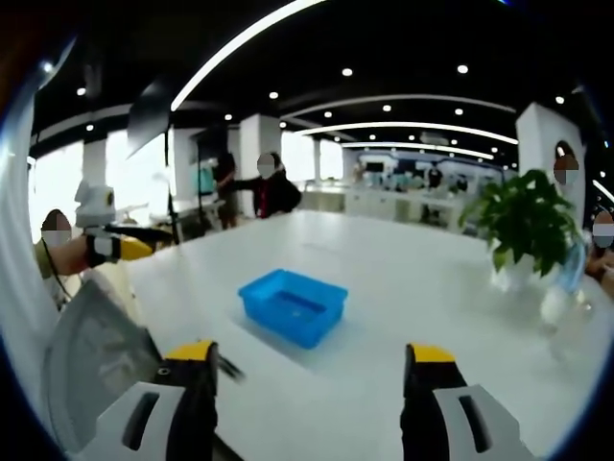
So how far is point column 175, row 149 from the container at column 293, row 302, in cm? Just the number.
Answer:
428.2
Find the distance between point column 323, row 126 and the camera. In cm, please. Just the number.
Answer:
455.1
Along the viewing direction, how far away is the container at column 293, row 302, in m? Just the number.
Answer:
0.407
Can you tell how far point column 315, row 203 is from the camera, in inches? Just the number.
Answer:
148.8
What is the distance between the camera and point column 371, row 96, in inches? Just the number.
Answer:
111.9
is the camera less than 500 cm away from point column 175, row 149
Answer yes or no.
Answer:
yes
